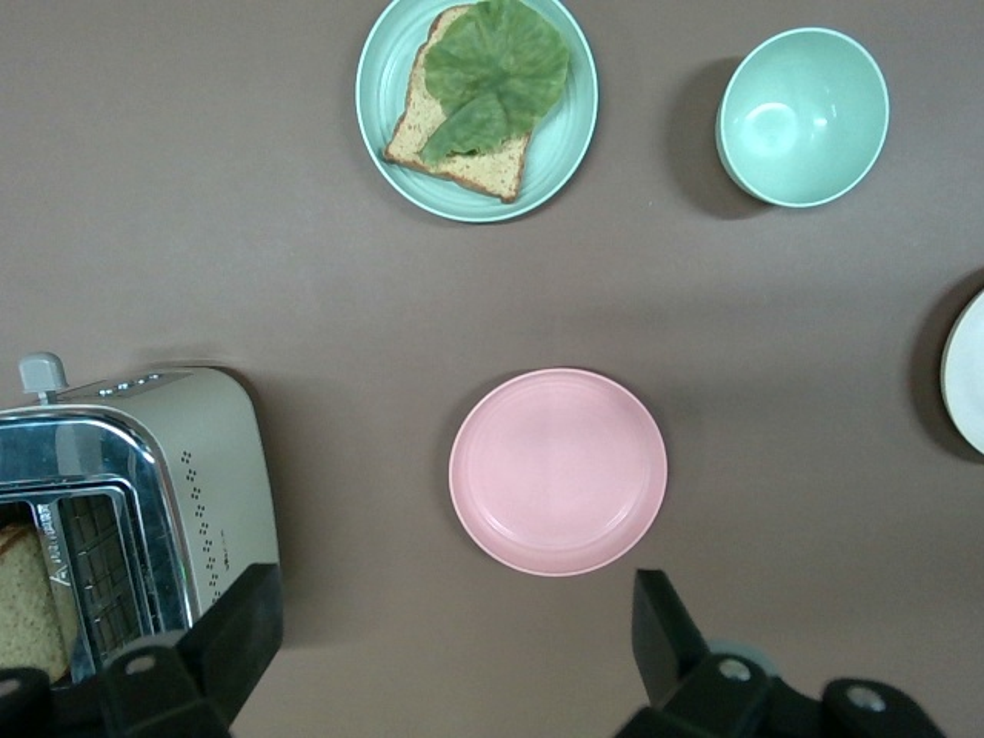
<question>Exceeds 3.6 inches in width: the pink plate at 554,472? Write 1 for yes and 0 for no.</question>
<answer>1</answer>
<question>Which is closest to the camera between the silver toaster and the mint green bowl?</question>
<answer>The silver toaster, I think.</answer>
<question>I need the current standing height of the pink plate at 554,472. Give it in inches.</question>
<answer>Its top is 0.7 inches up.</answer>
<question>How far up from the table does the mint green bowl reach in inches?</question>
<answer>It's 1.9 inches tall.</answer>
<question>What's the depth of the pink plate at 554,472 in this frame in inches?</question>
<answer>22.1 inches, roughly.</answer>
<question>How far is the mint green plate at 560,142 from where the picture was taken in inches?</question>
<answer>20.0 inches or so.</answer>
